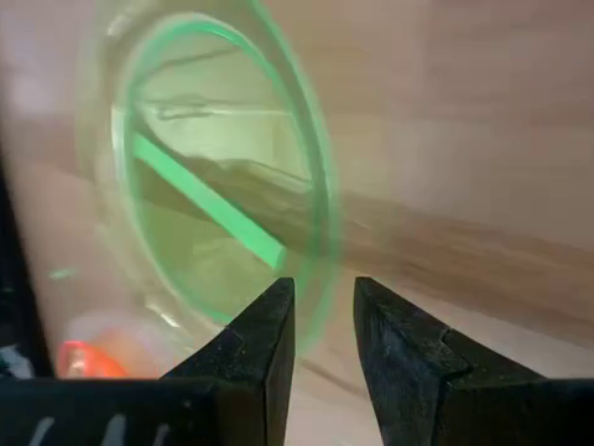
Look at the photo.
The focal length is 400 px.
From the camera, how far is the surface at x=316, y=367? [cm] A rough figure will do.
15

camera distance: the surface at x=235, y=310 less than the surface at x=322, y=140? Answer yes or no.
No

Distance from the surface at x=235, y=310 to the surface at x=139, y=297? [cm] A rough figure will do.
9

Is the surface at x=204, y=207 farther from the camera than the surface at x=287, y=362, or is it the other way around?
surface at x=204, y=207

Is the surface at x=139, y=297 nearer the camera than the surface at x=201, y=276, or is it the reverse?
surface at x=201, y=276

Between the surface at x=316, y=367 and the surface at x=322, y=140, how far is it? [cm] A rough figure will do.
8

